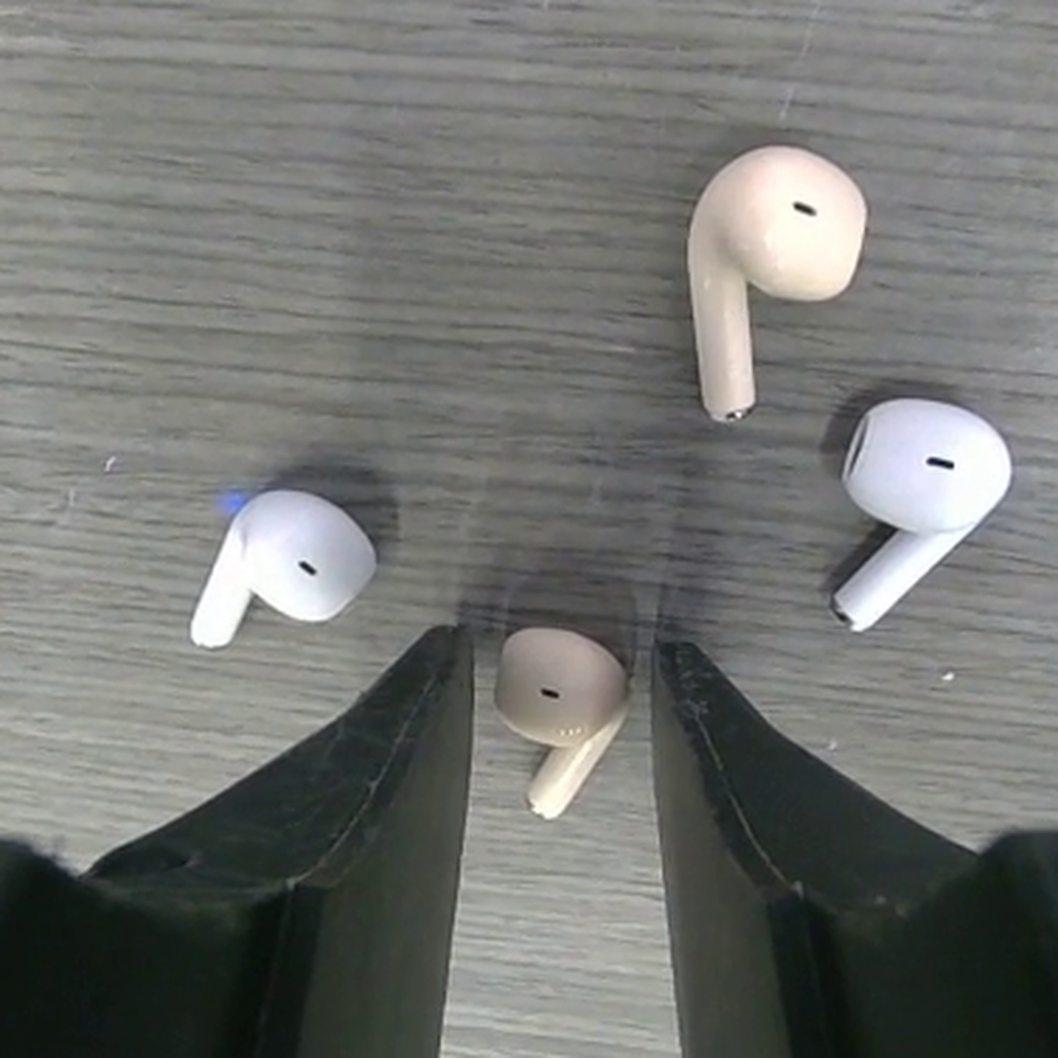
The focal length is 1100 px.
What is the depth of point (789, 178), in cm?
11.2
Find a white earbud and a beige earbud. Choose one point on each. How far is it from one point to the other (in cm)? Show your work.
White earbud: at (930, 470), depth ≈ 12.2 cm
Beige earbud: at (781, 217), depth ≈ 11.2 cm
Offset across the image ≈ 3.1 cm
Depth offset = 12.2 - 11.2 = 1.0 cm
Straight-line distance = sqrt(offset across the image^2 + depth offset^2) = sqrt(3.1^2 + 1.0^2) = 3.3 cm
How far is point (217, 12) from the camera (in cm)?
12.1
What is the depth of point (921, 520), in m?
0.12
